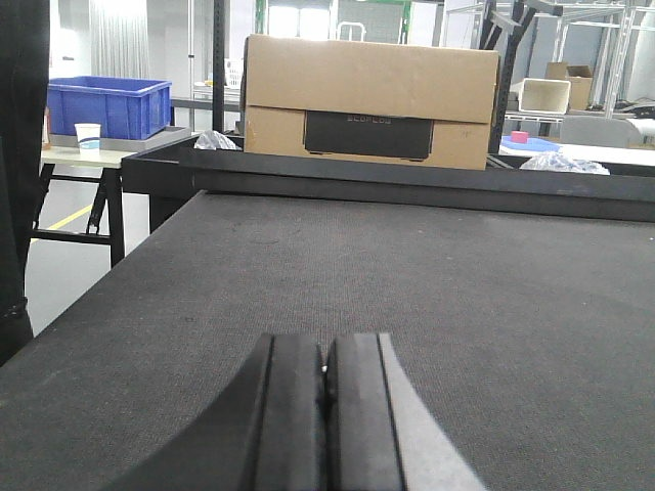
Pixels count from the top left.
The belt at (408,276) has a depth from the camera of 24 inches.
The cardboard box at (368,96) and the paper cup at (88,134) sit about 33 inches from each other.
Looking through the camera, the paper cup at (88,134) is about 54 inches away.
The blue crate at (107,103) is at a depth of 56 inches.
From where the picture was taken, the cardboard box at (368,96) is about 36 inches away.
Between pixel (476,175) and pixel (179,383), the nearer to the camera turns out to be pixel (179,383).
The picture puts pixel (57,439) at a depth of 13 inches.
